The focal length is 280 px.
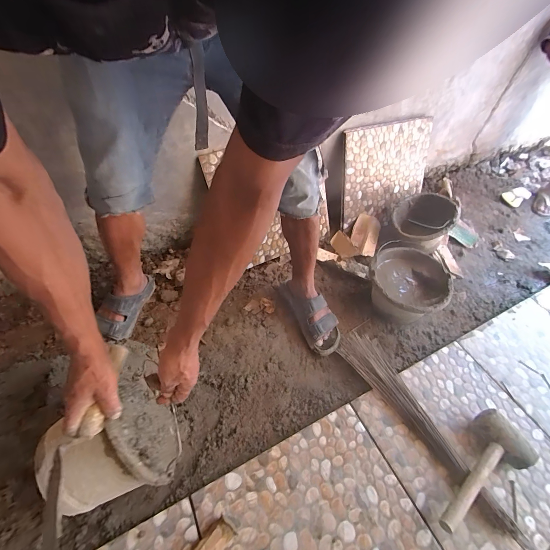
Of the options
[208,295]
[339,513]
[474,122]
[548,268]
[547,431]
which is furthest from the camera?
[474,122]

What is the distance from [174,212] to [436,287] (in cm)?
82.8

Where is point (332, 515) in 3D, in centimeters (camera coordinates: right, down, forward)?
(11.4, 48.0, 56.6)

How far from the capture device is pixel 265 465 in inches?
23.96

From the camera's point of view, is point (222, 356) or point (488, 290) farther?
point (488, 290)

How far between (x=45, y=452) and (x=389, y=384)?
70.7cm

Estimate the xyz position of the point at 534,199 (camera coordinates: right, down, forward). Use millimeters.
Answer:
(1281, -373, 1399)

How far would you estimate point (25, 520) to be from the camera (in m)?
0.535

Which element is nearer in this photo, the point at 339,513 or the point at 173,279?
the point at 339,513

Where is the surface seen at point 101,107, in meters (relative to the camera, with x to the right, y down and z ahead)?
(-0.274, -0.265, 0.447)

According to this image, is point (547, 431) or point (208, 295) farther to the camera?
point (547, 431)

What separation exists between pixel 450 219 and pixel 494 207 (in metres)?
0.577

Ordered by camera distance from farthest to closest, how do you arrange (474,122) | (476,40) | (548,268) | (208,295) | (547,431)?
(474,122)
(548,268)
(476,40)
(547,431)
(208,295)

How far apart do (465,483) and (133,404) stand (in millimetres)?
688

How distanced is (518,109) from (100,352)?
5.956 feet

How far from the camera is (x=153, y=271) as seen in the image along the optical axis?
3.090 feet

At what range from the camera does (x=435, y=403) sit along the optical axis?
0.726 meters

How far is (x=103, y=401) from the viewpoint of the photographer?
0.396m

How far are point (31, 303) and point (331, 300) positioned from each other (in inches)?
36.50

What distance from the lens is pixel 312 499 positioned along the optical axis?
57.9 cm

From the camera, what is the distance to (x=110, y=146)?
1.580 ft

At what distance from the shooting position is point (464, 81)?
1044 millimetres

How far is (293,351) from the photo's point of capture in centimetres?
81.4
